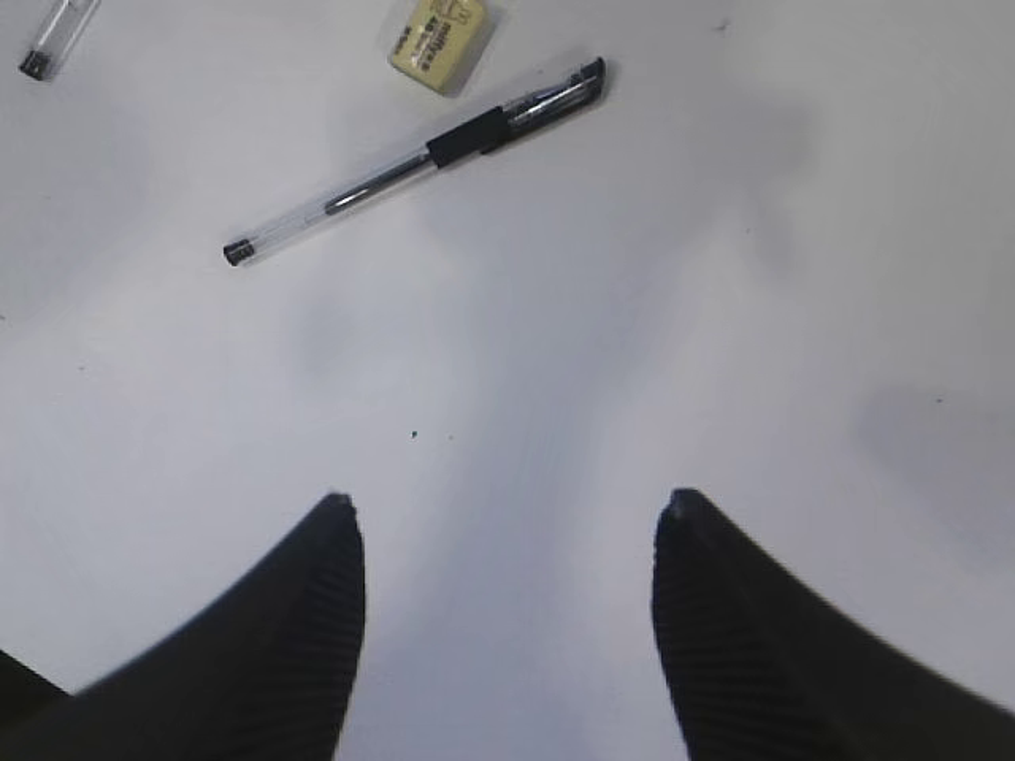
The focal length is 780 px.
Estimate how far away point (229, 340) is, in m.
0.291
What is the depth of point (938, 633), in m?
0.279
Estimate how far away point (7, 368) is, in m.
0.298
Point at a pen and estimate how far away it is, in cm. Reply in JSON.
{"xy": [536, 110], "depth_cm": 27.3}
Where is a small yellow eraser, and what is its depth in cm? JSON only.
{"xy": [438, 35], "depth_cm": 26.9}
